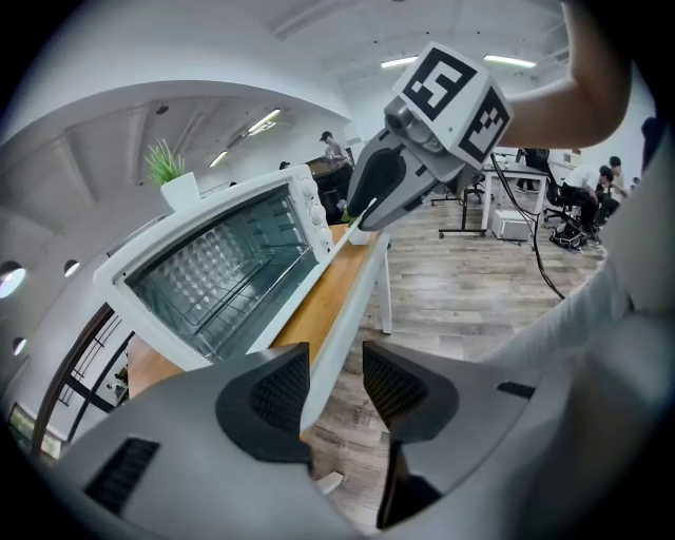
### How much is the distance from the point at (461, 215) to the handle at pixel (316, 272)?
Approximately 250.5 centimetres

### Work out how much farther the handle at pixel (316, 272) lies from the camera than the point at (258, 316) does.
Approximately 8.1 centimetres

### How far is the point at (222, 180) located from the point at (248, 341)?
Approximately 650.5 centimetres

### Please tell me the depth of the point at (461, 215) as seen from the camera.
Approximately 189.8 centimetres

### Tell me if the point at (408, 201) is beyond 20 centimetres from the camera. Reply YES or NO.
NO

